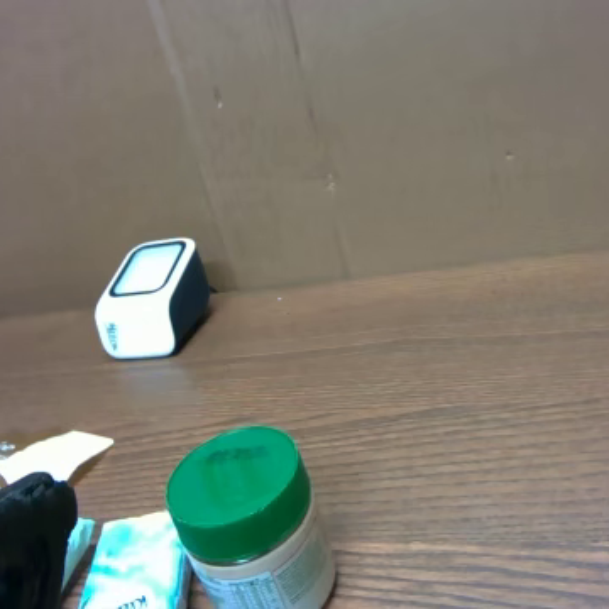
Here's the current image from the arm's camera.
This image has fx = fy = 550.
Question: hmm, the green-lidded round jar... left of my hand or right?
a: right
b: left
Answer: b

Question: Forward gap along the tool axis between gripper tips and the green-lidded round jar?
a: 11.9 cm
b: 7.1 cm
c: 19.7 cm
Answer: a

